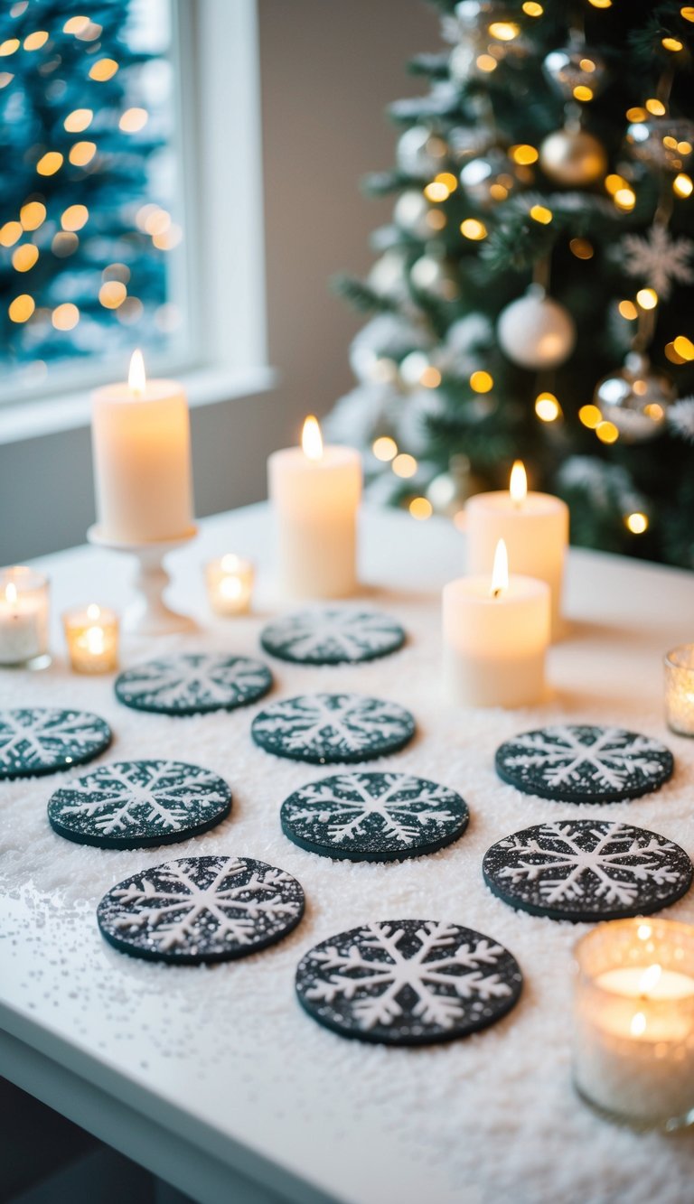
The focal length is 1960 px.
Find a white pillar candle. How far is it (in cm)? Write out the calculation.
Pixel: (143, 460)
Endpoints: (137, 351), (145, 542)
Size in pixels = √((145 - 137)² + (542 - 351)²) = 191 px
True size ≈ 13.5 cm
Distance = focal length · true size / size in pixels = 1960 · 13.5 / 191 = 138.5 cm
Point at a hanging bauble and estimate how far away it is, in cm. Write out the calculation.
Pixel: (635, 398)
Endpoints: (634, 351), (636, 442)
Size in pixels = √((636 - 634)² + (442 - 351)²) = 91 px
True size ≈ 7.3 cm
Distance = focal length · true size / size in pixels = 1960 · 7.3 / 91 = 157.2 cm
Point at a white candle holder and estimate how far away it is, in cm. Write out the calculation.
Pixel: (150, 585)
Endpoints: (135, 543), (166, 635)
Size in pixels = √((166 - 135)² + (635 - 543)²) = 97 px
True size ≈ 7.0 cm
Distance = focal length · true size / size in pixels = 1960 · 7.0 / 97 = 141.4 cm
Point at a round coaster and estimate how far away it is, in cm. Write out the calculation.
Pixel: (407, 983)
Endpoints: (296, 983), (520, 980)
Size in pixels = √((520 - 296)² + (983 - 980)²) = 224 px
True size ≈ 11.5 cm
Distance = focal length · true size / size in pixels = 1960 · 11.5 / 224 = 100.6 cm
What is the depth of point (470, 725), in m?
1.255
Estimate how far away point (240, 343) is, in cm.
224.0
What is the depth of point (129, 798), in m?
1.158
